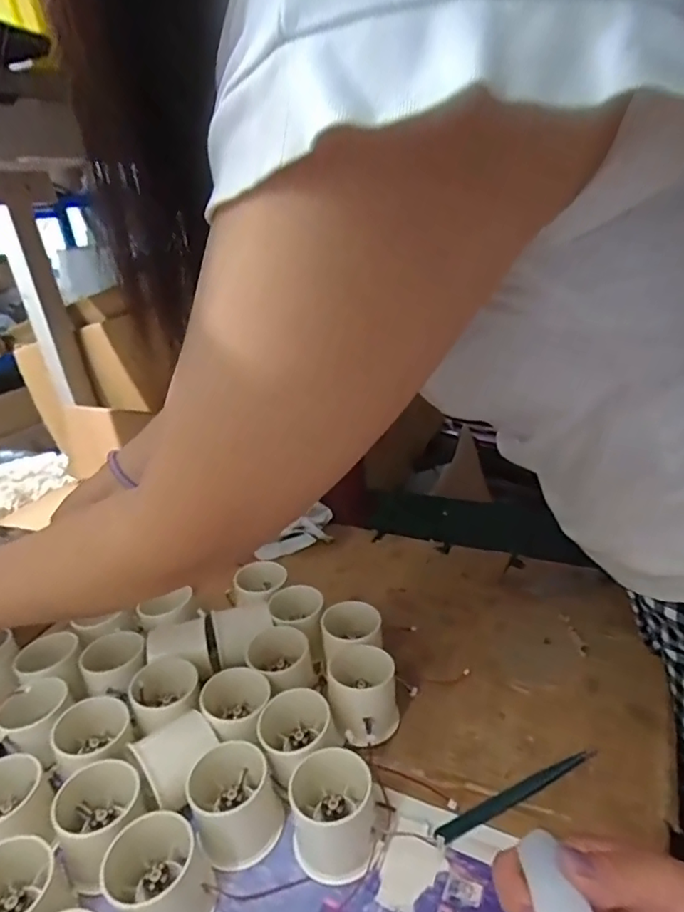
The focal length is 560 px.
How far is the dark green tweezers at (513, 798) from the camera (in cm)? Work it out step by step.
Edges: (436, 839), (591, 752)
Physical span across the view ≈ 11.8 cm
Span in the image = √((591 − 436)² + (839 − 752)²) = 178 px
Depth = focal length × physical span / span in the image = 560 × 11.8 / 178 = 37.1 cm
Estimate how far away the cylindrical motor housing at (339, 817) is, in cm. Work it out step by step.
Edges: (328, 747), (342, 885)
Physical span across the view ≈ 8.9 cm
Span in the image = √((342 − 328)² + (885 − 747)²) = 139 px
Depth = focal length × physical span / span in the image = 560 × 8.9 / 139 = 35.9 cm
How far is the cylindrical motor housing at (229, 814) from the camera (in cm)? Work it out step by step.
Edges: (213, 748), (257, 863)
Physical span across the view ≈ 8.1 cm
Span in the image = √((257 − 213)² + (863 − 748)²) = 123 px
Depth = focal length × physical span / span in the image = 560 × 8.1 / 123 = 36.9 cm
